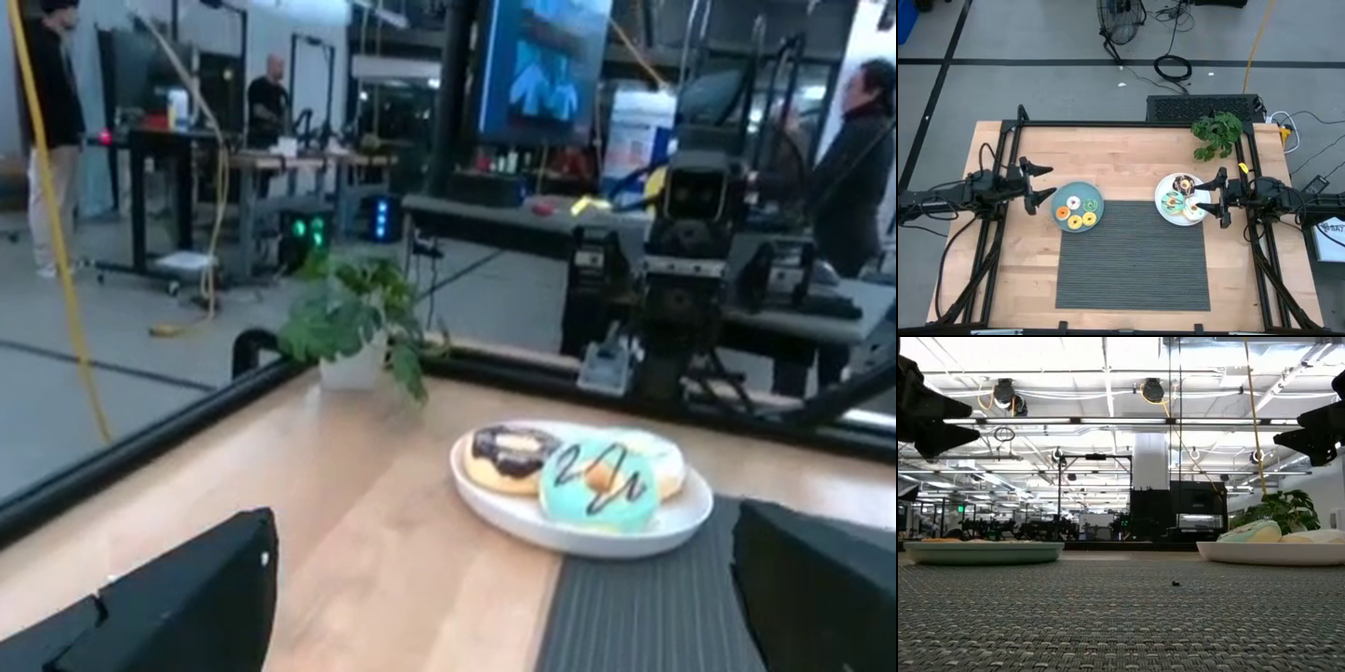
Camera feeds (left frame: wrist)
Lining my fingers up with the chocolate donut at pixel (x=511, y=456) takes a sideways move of 0.05 metres right.
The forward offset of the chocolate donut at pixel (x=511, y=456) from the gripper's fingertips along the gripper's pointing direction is 0.39 metres.
